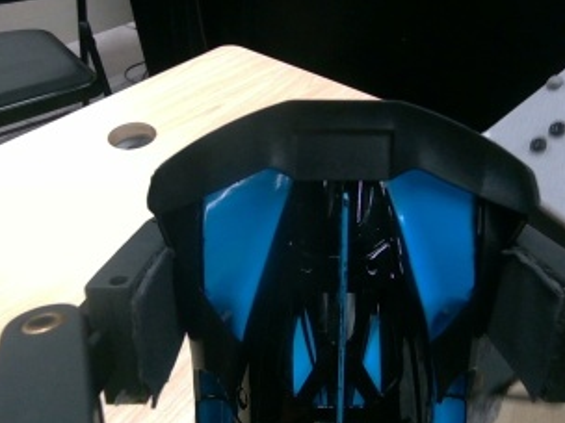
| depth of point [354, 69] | 107.2 cm |
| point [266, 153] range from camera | 6.7 cm |
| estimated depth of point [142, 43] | 149.4 cm |
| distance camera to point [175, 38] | 140.1 cm |
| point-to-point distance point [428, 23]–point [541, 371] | 98.1 cm |
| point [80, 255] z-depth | 31.7 cm |
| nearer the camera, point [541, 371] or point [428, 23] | Point [541, 371] |
